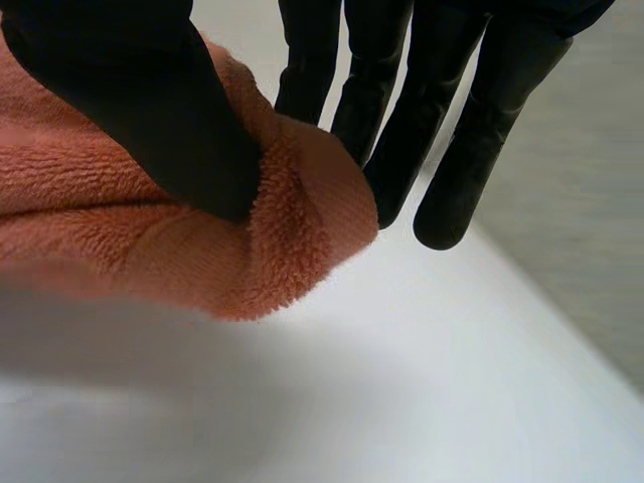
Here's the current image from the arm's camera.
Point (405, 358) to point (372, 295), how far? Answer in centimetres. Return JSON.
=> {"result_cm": 6.7}
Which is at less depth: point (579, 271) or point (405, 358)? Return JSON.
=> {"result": "point (405, 358)"}
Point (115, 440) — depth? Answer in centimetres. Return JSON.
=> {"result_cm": 16.9}
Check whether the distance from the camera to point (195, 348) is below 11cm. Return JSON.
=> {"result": false}
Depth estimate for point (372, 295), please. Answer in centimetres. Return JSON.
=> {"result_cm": 35.6}
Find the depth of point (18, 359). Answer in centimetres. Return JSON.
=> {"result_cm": 17.8}
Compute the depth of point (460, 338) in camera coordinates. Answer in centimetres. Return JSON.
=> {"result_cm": 38.0}
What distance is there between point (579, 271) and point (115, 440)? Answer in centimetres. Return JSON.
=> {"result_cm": 67.1}
